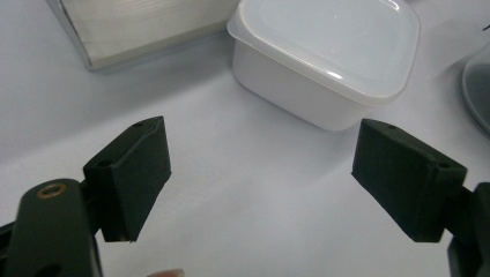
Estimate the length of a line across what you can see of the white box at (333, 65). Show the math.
True span ≈ 12.8 cm
Edge pixels: (232, 65), (413, 65)
Span in pixels = 413 − 232 = 181 px
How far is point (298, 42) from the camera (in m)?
0.16
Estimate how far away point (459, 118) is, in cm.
24.7
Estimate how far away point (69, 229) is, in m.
0.06
